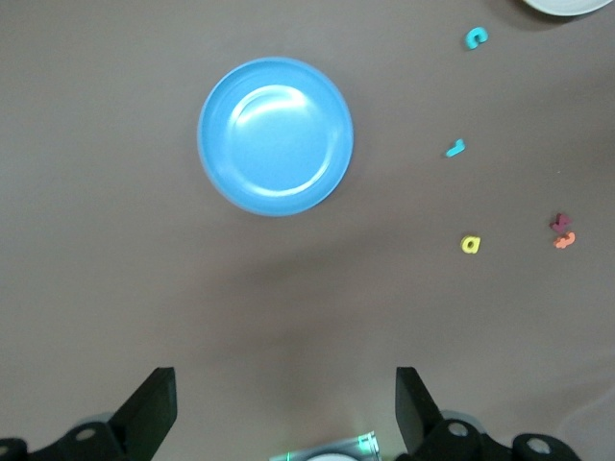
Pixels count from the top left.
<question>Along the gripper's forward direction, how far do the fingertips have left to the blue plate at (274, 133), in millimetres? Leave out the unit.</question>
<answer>343</answer>
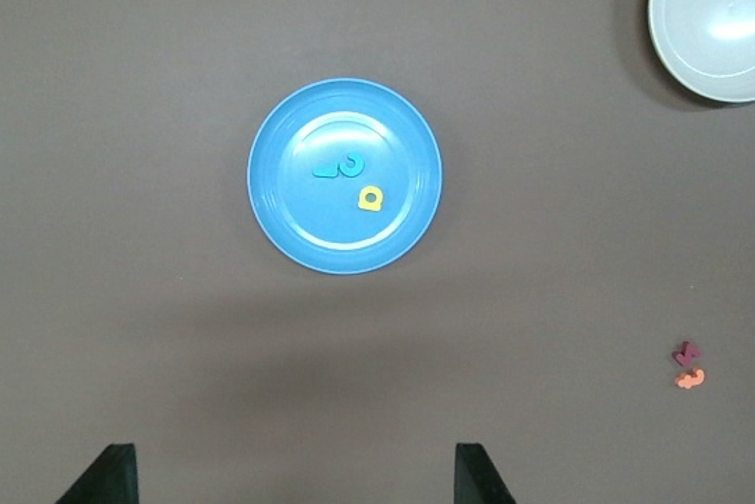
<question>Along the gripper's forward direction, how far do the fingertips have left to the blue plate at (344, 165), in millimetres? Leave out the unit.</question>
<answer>406</answer>
